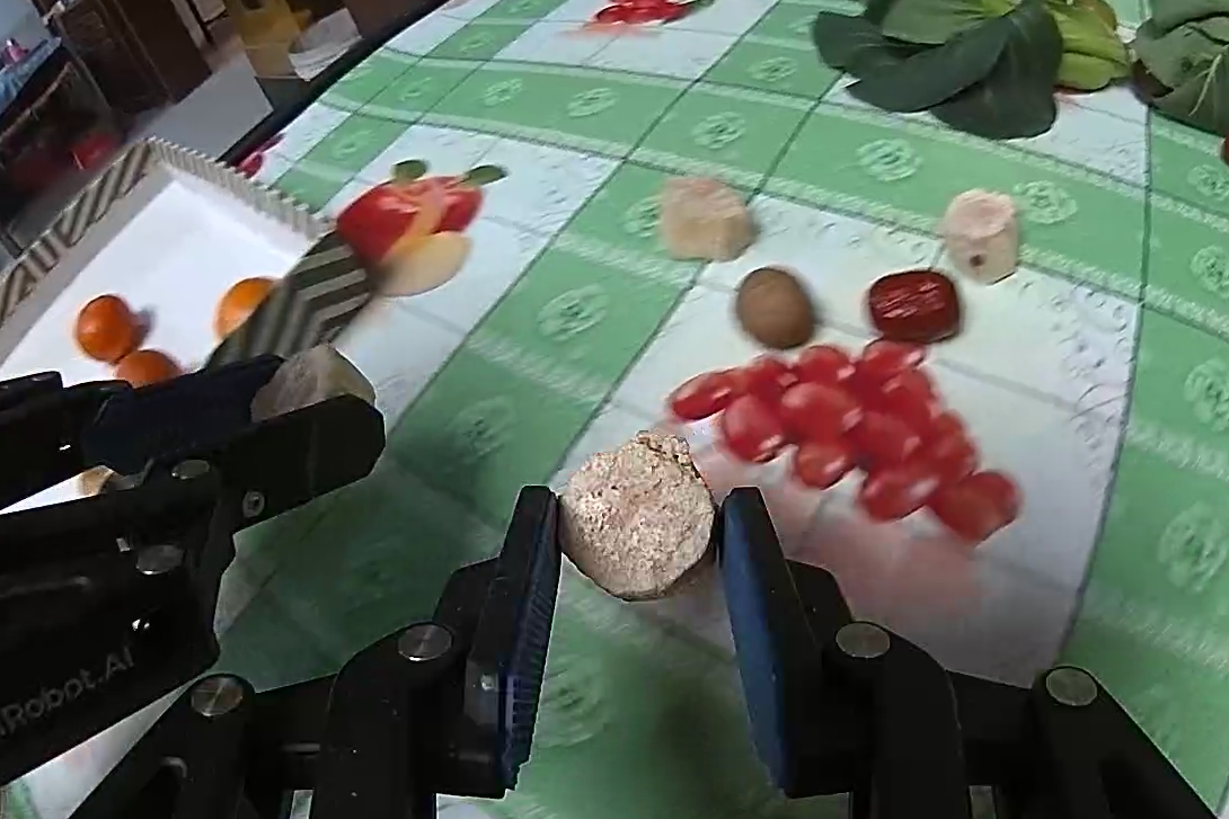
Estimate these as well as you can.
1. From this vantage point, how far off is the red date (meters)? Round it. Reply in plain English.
The z-distance from the camera to the red date is 0.17 m.
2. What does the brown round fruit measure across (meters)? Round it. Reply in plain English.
The brown round fruit measures 0.02 m across.
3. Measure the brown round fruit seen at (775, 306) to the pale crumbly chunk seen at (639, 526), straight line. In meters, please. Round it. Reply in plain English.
distance from the brown round fruit to the pale crumbly chunk is roughly 0.09 m
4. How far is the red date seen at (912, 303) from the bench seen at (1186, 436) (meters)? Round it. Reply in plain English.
The distance from the red date to the bench is 0.09 m.
